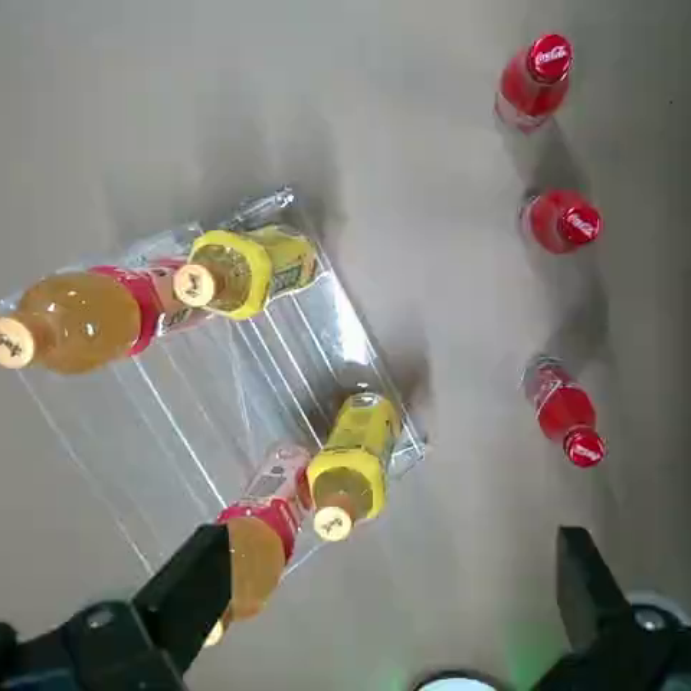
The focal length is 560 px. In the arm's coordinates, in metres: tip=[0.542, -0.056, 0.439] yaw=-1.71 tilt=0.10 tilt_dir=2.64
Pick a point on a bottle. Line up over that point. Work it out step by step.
Bottle: pixel (346, 474)
Spot straight below the gripper: (441, 310)
Gap right in the picture ≈ -0.071 m
Gap up in the picture ≈ -0.105 m
Picture right, in the arm's axes = (cos(yaw), sin(yaw)) = (cos(-1.71), sin(-1.71)) = (-0.139, -0.990)
Picture up, in the arm's axes = (-sin(yaw), cos(yaw)) = (0.990, -0.139)
Move = gap right × picture right + gap up × picture up = -0.071 × (-0.139, -0.990) + (-0.105) × (0.990, -0.139) = (-0.094, 0.085) m
New position = tip + move = (0.542, -0.056) + (-0.094, 0.085) = (0.448, 0.029) m
Distance to move = √((-0.094)² + 0.085²) = 0.127 m
Lined up before the move (within 0.02 m)? 0.127 ≥ 0.02, so no
